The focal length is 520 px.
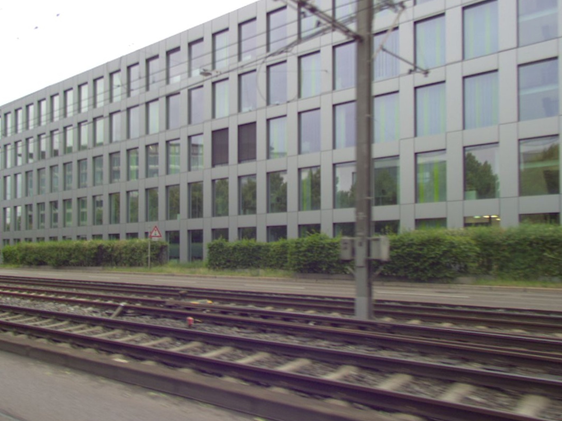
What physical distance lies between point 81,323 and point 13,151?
53.3 m

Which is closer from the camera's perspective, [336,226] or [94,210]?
[336,226]

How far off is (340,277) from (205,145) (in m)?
18.8

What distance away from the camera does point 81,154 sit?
47859 mm

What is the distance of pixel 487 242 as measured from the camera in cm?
2083

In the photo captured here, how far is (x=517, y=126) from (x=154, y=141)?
2639 centimetres

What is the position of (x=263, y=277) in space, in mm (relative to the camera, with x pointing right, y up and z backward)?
(-922, -3212, -25789)

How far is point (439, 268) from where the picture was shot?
67.9 ft

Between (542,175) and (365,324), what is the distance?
21226mm

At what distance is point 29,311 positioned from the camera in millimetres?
12910

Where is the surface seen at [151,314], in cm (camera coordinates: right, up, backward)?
(-289, -226, -1140)

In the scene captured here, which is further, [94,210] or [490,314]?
[94,210]

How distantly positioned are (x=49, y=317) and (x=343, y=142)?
24.2 m

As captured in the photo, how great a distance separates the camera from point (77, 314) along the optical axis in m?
12.1

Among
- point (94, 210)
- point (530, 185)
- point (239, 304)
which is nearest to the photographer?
point (239, 304)

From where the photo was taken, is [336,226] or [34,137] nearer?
[336,226]

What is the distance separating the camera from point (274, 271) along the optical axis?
89.2 feet

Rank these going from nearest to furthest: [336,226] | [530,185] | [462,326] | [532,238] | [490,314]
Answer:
[462,326] → [490,314] → [532,238] → [530,185] → [336,226]

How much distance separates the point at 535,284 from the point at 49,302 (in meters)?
16.2

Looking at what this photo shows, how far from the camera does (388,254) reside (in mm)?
11034

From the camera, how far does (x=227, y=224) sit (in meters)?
36.8

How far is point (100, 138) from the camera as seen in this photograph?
155 feet

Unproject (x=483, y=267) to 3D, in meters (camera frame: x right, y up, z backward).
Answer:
(7.81, -2.21, -21.26)
